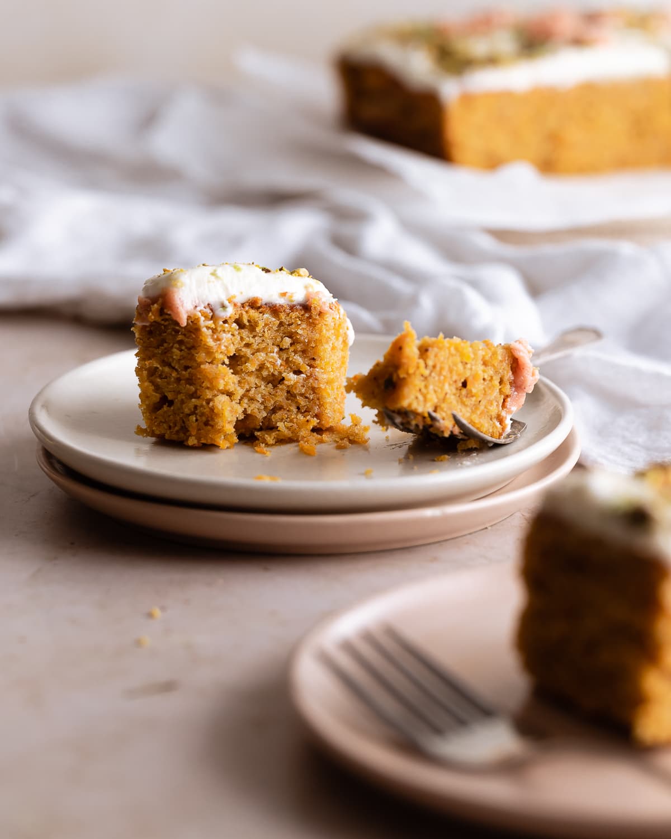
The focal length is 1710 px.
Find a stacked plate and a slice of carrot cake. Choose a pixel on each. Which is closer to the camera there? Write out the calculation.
Stacked plate: at (307, 486), depth ≈ 48.1 cm
Slice of carrot cake: at (240, 355), depth ≈ 55.7 cm
Compare the depths: 48.1 < 55.7
Answer: stacked plate
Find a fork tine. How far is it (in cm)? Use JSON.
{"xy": [442, 674], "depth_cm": 40.8}
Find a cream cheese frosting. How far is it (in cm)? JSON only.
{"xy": [233, 290], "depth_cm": 55.0}
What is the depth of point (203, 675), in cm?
44.1
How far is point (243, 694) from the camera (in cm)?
43.3
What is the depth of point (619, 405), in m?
0.62
